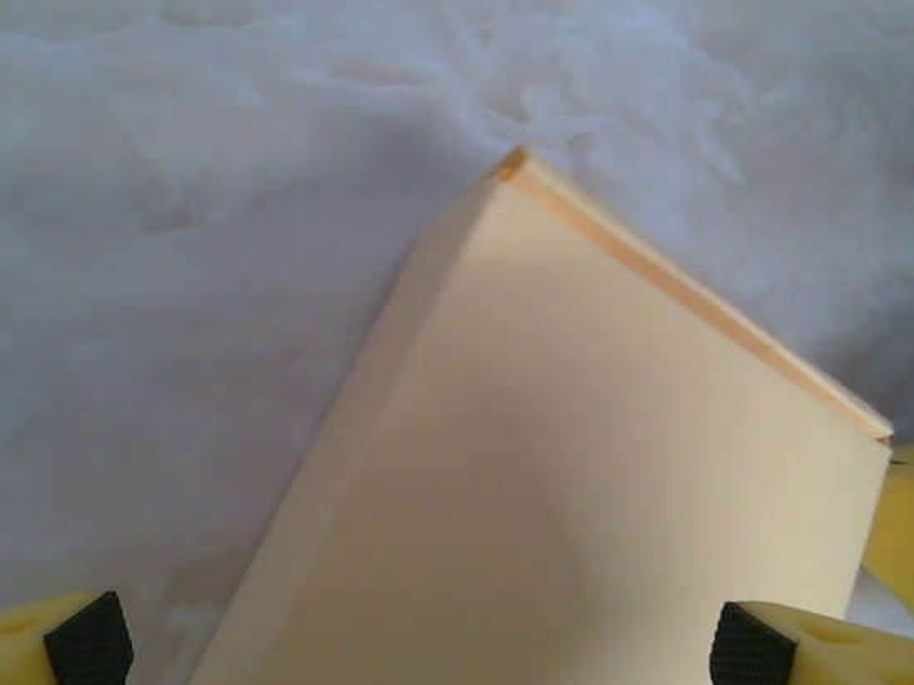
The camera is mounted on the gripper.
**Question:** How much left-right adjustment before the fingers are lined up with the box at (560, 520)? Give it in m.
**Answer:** 0.023m right.

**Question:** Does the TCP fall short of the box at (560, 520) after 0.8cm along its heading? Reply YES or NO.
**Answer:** YES.

